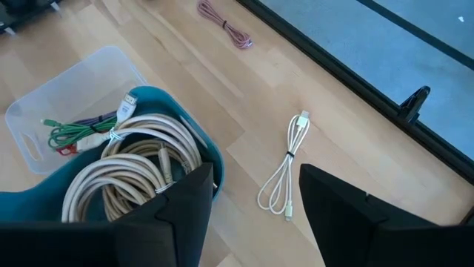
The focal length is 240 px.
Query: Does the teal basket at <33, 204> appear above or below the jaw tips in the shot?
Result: Below.
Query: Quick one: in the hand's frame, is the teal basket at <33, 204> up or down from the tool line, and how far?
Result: 14.8 cm down.
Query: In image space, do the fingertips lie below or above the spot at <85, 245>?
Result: Above.
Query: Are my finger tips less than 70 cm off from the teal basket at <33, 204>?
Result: Yep.
